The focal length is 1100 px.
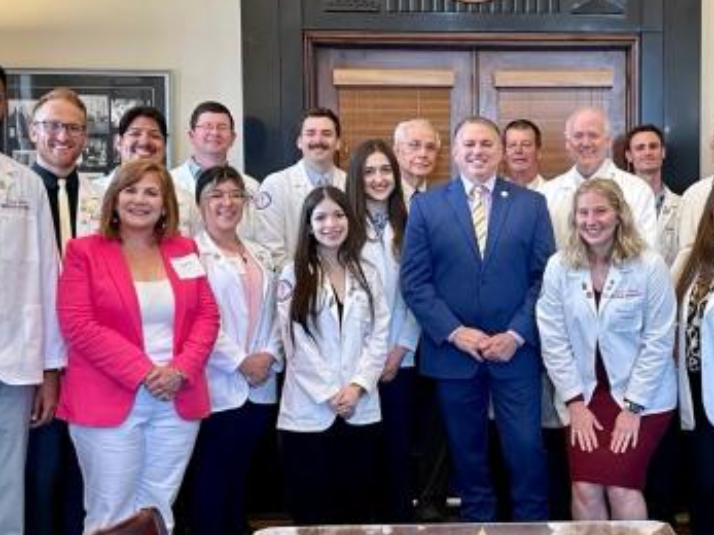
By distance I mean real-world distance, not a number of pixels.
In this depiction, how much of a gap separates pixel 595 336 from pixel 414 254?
690 millimetres

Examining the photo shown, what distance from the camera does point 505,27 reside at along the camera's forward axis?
5.32 m

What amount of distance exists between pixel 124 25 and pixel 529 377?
9.44ft

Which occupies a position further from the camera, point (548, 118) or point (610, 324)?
point (548, 118)

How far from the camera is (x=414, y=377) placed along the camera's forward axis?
398cm

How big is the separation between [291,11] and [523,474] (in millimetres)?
2683

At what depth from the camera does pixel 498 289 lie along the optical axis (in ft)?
12.2

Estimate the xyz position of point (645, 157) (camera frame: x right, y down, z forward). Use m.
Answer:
(1.20, -0.46, 4.50)

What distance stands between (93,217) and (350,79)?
6.71 feet

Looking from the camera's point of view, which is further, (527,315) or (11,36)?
(11,36)

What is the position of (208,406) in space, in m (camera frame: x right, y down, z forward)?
(-0.46, 0.43, 3.47)

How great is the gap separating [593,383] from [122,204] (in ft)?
5.11

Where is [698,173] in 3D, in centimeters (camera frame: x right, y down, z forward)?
(167, -46, 528)

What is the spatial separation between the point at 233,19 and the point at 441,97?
107 centimetres

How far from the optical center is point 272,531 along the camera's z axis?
2134 mm

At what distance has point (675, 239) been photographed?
431cm

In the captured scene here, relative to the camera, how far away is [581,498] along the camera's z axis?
3534 mm

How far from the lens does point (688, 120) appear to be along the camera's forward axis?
5279 mm

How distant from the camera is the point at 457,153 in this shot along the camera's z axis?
3.86 m

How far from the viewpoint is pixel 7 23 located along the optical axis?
5435mm

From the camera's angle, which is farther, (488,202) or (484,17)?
(484,17)
